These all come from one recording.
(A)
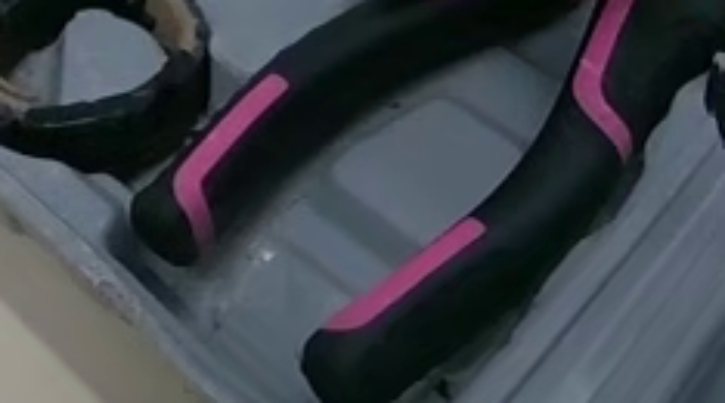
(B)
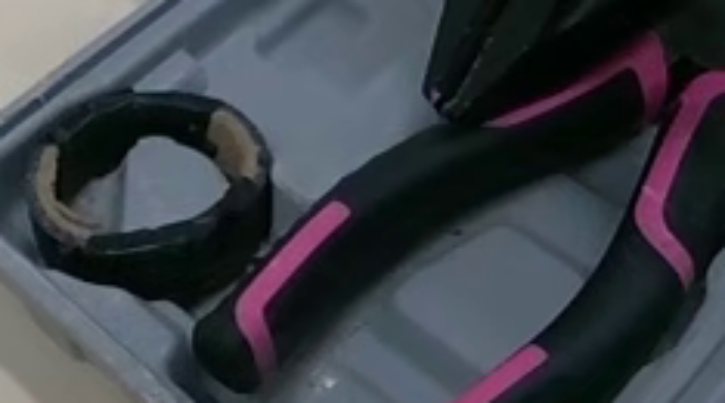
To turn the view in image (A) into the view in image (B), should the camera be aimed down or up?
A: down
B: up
B: up
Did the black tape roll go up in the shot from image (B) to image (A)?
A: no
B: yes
B: yes
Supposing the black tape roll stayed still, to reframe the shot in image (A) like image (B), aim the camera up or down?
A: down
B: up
B: up
